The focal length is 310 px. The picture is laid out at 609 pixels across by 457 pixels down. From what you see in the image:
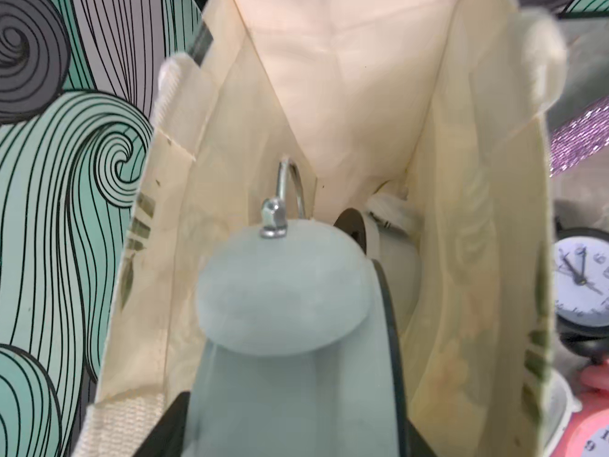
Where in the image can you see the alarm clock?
(276, 290)

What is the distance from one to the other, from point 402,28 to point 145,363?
0.647 ft

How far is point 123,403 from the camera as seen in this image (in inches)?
4.96

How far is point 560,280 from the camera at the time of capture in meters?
0.29

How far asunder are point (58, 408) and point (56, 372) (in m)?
0.04

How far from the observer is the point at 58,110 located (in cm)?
28.0

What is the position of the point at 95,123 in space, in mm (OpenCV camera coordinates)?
(-227, -106, 317)

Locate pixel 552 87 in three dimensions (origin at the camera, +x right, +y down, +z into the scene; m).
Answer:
(0.083, -0.045, 0.111)

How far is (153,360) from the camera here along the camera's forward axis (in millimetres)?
140

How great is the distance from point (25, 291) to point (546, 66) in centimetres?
39.9

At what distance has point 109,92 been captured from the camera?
327 millimetres

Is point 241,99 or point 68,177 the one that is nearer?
point 241,99

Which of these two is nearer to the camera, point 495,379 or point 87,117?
point 495,379

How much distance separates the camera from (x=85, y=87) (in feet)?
0.99

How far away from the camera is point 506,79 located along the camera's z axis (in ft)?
0.40

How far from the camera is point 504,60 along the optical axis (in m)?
0.12

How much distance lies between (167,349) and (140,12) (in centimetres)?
38.0

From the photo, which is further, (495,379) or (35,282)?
(35,282)
